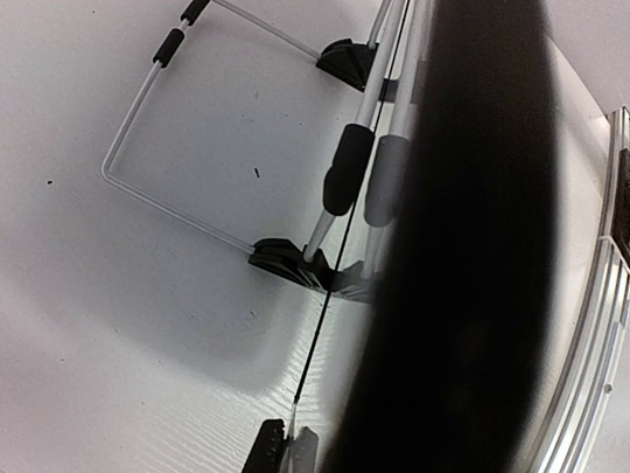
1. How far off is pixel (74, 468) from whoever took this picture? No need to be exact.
16 cm
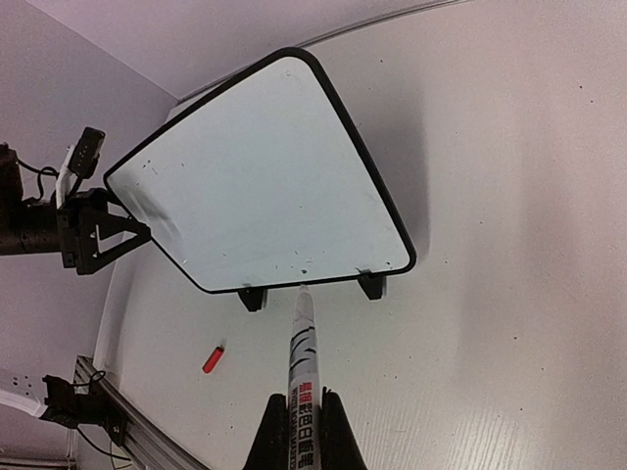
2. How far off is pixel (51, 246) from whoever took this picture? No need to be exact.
30 cm
